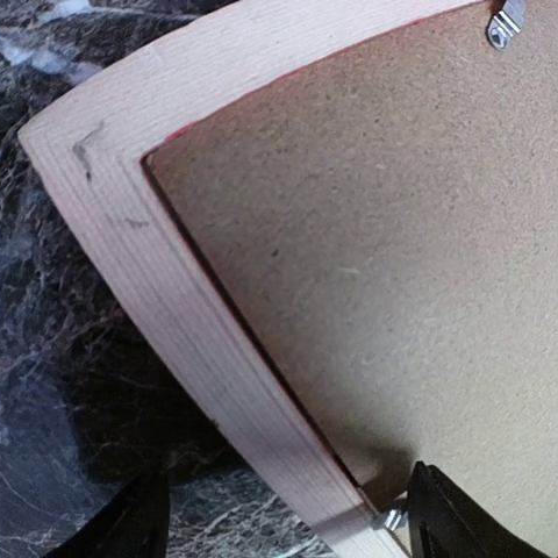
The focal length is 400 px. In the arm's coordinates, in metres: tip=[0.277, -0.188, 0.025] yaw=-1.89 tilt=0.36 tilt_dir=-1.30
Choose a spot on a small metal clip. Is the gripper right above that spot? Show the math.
Small metal clip: at (507, 22)
Where the gripper would land: (288, 491)
Error right in the picture ≈ 0.066 m
Error up in the picture ≈ 0.123 m
Picture right, in the arm's axes = (cos(yaw), sin(yaw)) = (cos(-1.89), sin(-1.89)) = (-0.314, -0.949)
Picture up, in the arm's axes = (-sin(yaw), cos(yaw)) = (0.949, -0.314)
Move = error right × picture right + error up × picture up = 0.066 × (-0.314, -0.949) + 0.123 × (0.949, -0.314) = (0.096, -0.101) m
Target = tip + move = (0.277, -0.188) + (0.096, -0.101) = (0.373, -0.289) m
Length of the move = √(0.096² + (-0.101)²) = 0.139 m
Lined up (within 0.02 m)? 0.139 ≥ 0.02, so no
